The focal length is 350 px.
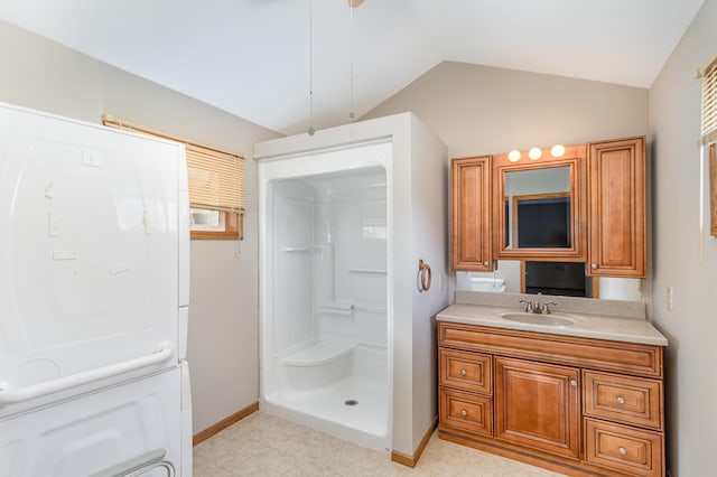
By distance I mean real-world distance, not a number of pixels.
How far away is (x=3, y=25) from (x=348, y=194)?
2.61m

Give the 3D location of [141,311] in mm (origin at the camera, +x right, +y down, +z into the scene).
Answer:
(-821, 278, 1329)

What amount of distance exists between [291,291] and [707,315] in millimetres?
2862

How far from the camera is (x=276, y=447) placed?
7.95ft

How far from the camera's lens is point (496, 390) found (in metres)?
2.32

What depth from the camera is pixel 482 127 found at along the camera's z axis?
2865mm

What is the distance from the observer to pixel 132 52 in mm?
1968

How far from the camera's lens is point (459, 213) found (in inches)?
108

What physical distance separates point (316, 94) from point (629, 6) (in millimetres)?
1997

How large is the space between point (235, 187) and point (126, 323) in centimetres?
160

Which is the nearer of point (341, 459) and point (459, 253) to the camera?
point (341, 459)

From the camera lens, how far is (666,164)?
204 centimetres

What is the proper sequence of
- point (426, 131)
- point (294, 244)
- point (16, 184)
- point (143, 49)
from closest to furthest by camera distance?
1. point (16, 184)
2. point (143, 49)
3. point (426, 131)
4. point (294, 244)

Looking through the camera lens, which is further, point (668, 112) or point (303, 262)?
point (303, 262)

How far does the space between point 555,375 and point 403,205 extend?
4.58 ft

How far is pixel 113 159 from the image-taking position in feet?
4.15

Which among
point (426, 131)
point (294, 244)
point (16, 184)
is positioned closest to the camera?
point (16, 184)

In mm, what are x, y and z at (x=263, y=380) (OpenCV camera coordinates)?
(-788, 1180, 2922)

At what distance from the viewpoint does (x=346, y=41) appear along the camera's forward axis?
94.7 inches

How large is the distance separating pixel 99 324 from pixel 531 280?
2667mm

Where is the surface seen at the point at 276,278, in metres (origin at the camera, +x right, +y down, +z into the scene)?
(-0.73, 0.35, 3.12)

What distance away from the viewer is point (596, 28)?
1.90 meters

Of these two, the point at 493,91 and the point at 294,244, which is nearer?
the point at 493,91
